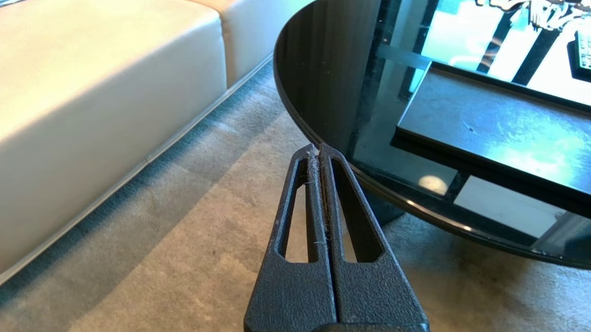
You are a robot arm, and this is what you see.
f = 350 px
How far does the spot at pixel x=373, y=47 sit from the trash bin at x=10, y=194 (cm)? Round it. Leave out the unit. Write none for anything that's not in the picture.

none

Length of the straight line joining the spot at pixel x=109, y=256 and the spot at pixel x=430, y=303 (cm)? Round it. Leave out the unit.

81

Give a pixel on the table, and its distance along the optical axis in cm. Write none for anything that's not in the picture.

x=319, y=58, 73 cm

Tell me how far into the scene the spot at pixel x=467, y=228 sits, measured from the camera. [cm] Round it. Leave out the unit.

45

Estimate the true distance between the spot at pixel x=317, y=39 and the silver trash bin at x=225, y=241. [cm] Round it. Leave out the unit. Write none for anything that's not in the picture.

none

